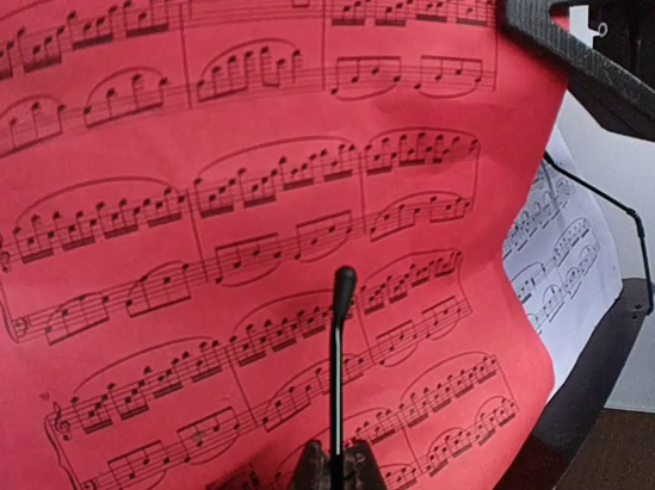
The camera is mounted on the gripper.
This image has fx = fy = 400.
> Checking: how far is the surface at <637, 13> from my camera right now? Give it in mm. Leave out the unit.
99
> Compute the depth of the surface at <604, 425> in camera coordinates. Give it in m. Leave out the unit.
0.594
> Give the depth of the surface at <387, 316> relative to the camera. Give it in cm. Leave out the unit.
13.8
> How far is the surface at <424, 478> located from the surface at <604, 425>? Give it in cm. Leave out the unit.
73.9
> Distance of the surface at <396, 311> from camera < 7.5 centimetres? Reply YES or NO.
NO
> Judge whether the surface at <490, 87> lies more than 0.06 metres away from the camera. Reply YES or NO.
YES
